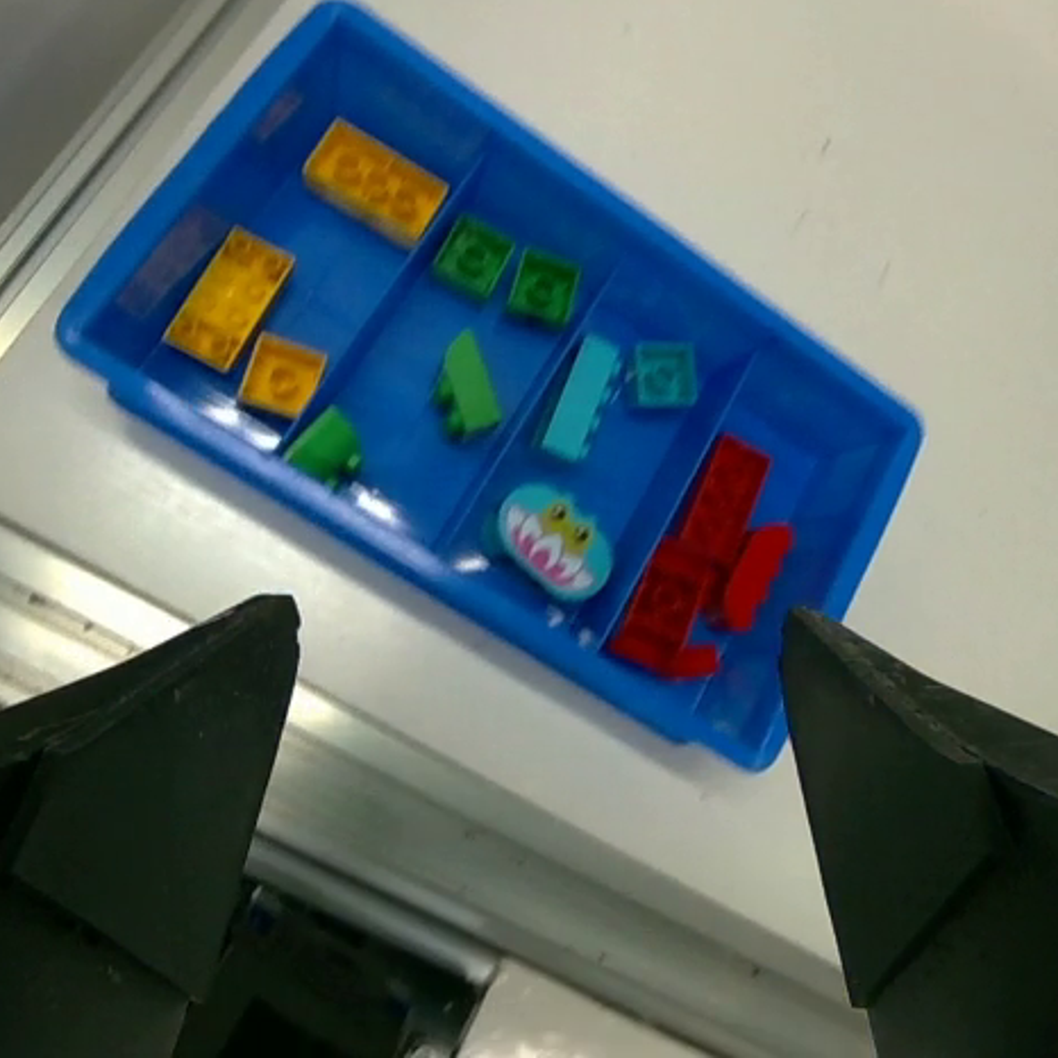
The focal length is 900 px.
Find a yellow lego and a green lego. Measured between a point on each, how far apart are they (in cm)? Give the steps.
Yellow lego: at (350, 171), depth ~ 44.1 cm
Green lego: at (471, 262), depth ~ 45.4 cm
Gap across the image ~ 7.2 cm
Depth gap = 45.4 - 44.1 = 1.3 cm
Total distance = sqrt(gap across the image**2 + depth gap**2) = sqrt(7.2**2 + 1.3**2) = 7.3 cm
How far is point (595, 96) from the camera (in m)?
0.51
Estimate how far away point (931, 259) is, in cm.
56.7
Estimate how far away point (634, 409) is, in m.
0.48
